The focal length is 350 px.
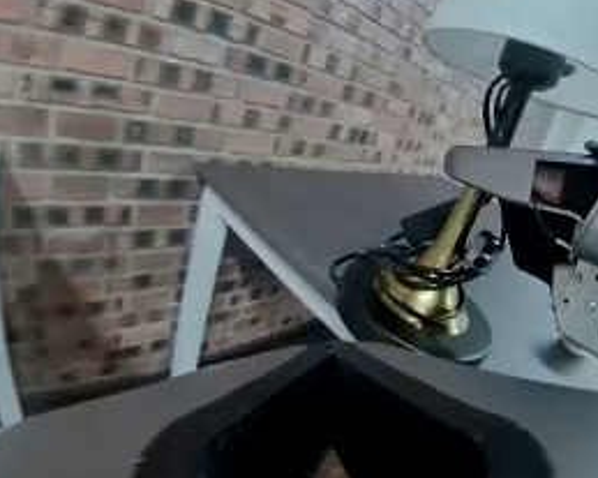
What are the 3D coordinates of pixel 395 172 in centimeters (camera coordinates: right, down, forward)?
(36.8, -24.6, 127.0)

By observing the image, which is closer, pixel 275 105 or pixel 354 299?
pixel 354 299

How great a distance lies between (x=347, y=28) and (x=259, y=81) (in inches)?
11.31

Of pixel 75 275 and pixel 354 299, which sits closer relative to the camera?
pixel 354 299

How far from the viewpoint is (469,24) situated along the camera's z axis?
15.0 centimetres

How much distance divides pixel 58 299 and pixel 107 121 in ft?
1.35

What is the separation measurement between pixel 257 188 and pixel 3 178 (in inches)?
18.84

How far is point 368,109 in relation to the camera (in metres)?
0.98

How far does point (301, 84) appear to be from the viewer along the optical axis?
30.99 inches

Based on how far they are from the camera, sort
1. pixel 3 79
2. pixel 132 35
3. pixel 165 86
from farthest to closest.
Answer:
pixel 165 86 > pixel 132 35 > pixel 3 79

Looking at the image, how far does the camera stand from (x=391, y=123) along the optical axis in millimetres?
1093

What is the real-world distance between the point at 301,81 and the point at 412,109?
0.54m

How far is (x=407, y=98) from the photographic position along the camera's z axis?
1081 mm

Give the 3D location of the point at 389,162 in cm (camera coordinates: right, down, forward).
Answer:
(32.6, -26.9, 120.9)

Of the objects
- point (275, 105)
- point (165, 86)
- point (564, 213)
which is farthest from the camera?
point (275, 105)

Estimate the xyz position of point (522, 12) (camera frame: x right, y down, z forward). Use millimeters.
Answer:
(115, -110, 132)

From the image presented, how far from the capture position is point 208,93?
2.160 feet

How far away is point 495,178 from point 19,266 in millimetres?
798

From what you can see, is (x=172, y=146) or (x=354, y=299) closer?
(x=354, y=299)

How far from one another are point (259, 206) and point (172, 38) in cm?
35.5

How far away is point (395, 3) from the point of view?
2.676 ft

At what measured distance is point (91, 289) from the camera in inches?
29.20

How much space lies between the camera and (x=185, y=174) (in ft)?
2.41
